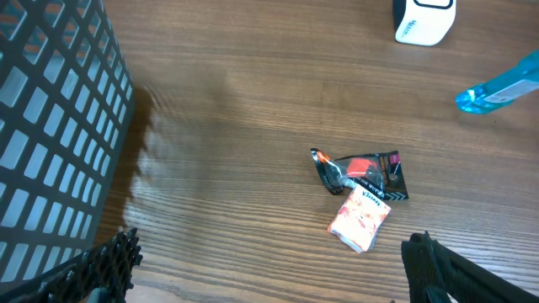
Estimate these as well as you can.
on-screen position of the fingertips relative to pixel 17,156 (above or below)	below
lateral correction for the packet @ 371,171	right by 14.2 centimeters
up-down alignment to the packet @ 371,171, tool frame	down by 12.0 centimeters
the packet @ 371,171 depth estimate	38.3 centimeters
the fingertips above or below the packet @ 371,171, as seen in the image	below
